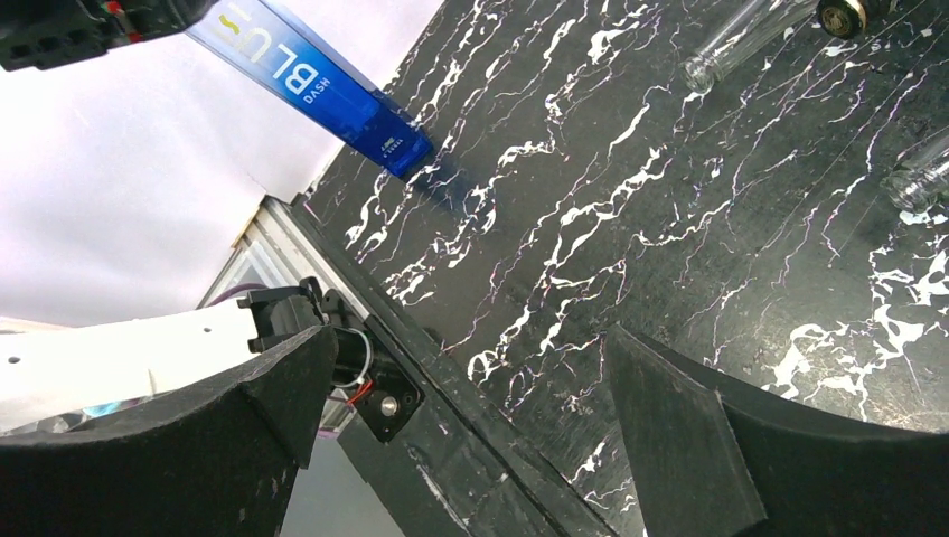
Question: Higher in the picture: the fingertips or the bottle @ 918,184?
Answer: The bottle @ 918,184 is higher in the picture.

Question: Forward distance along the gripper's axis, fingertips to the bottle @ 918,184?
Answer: That'd be 13.6 centimeters.

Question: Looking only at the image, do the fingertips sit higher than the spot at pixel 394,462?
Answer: Yes.

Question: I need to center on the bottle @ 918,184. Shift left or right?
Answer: Going by the photo, right.

